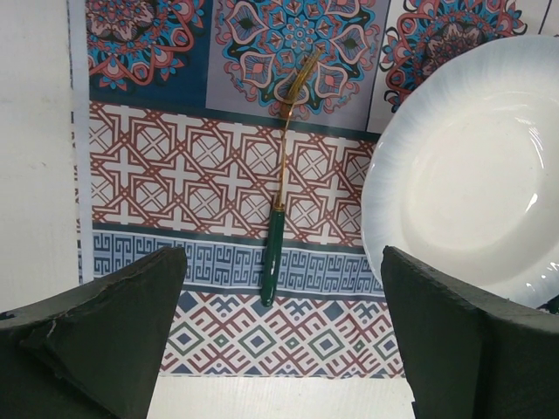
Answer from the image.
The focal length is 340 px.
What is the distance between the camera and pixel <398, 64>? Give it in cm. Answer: 23.9
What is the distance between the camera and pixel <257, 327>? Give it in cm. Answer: 29.1
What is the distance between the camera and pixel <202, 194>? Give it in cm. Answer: 25.0
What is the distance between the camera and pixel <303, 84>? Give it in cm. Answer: 23.1
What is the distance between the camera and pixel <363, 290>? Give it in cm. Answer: 29.4
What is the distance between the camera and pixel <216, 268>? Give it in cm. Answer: 26.9
